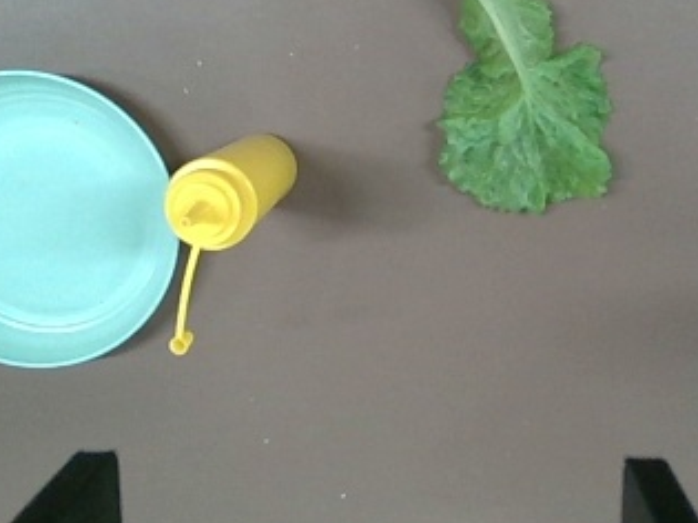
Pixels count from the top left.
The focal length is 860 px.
(1) Depth of the mint-green plate @ (27, 216) from the viewer?
A: 192.6 centimetres
B: 107.4 centimetres
C: 345.3 centimetres
D: 59.9 centimetres
Solution: D
(2) Which lies at a shorter distance from the camera: the yellow squeeze bottle @ (229, 189) or the lettuce leaf @ (524, 100)?
A: the lettuce leaf
B: the yellow squeeze bottle
Solution: B
(3) Give the depth of pixel (280, 400) relative to the camera.
A: 62.1 centimetres
B: 110.1 centimetres
C: 195.3 centimetres
D: 346.4 centimetres
Solution: A
(4) how far apart the lettuce leaf @ (524, 100) and pixel (546, 56)
A: 2.1 centimetres
B: 0.9 centimetres
C: 3.2 centimetres
D: 1.4 centimetres
Solution: C
(5) From this vantage point, how far off is pixel (462, 262)?
A: 26.6 centimetres
B: 58.1 centimetres
C: 12.2 centimetres
Solution: B
(6) does pixel (160, 36) sit further than 100 centimetres away from the lens
A: No
B: Yes
Solution: A
